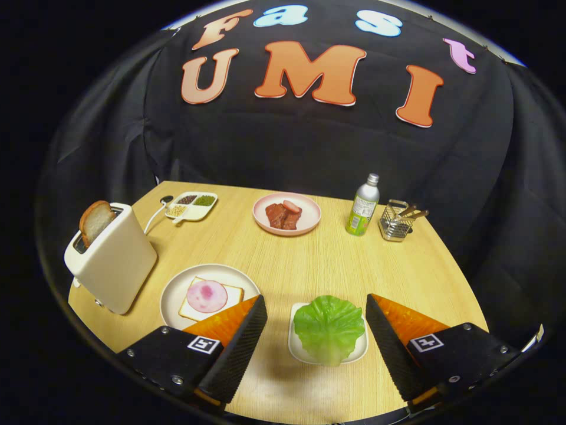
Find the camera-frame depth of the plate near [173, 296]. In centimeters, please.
~31.2 centimeters.
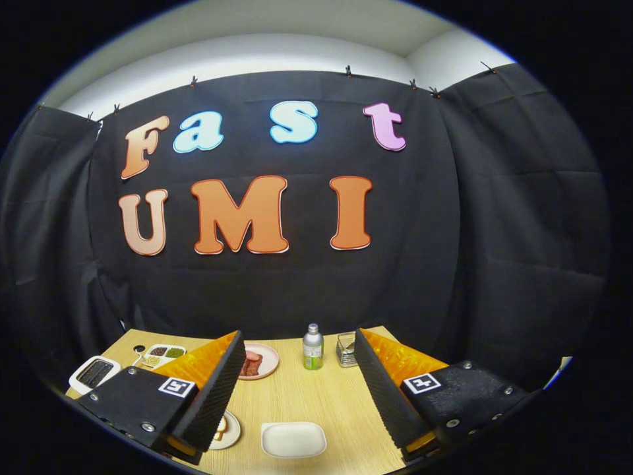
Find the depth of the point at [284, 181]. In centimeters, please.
~79.4 centimeters.
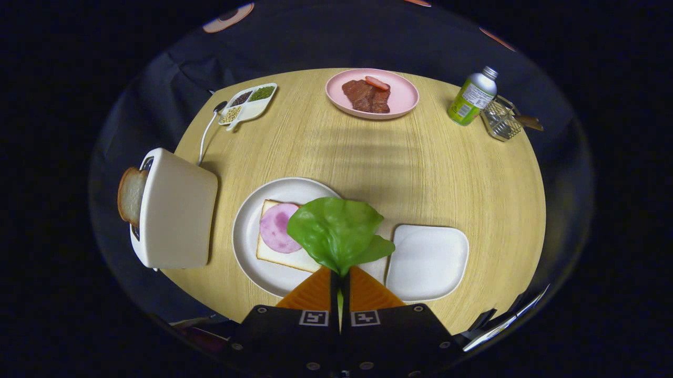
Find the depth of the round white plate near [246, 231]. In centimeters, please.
~25.4 centimeters.
